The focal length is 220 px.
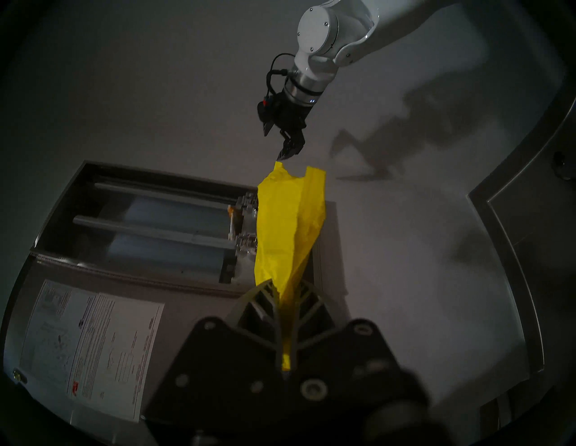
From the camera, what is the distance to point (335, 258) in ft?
1.945

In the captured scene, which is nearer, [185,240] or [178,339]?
[178,339]

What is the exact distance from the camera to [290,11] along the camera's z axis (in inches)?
19.49

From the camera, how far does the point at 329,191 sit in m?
0.741

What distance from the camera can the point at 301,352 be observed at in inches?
2.74

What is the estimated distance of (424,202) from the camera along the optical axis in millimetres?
834

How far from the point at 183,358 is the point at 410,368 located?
1.953ft

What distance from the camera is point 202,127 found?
2.456 ft

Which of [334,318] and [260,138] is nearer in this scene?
[334,318]

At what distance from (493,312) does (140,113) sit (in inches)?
55.03

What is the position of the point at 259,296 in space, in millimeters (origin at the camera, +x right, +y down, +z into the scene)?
(-14, 36, 107)

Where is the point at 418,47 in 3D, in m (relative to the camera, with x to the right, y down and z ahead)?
(0.381, -0.511, 0.523)

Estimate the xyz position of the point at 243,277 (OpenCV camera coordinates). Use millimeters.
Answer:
(-94, 115, 467)

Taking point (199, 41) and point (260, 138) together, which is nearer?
point (199, 41)

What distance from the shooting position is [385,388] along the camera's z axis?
5.1cm

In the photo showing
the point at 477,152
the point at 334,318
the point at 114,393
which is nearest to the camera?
the point at 334,318

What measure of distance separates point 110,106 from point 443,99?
115.0cm

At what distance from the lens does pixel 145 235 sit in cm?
47.1

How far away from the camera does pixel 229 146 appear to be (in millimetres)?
756

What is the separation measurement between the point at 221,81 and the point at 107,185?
450 millimetres

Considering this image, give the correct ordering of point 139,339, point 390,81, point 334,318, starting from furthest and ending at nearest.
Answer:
point 390,81 > point 139,339 > point 334,318

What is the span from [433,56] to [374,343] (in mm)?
820

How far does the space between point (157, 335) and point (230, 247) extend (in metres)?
0.228
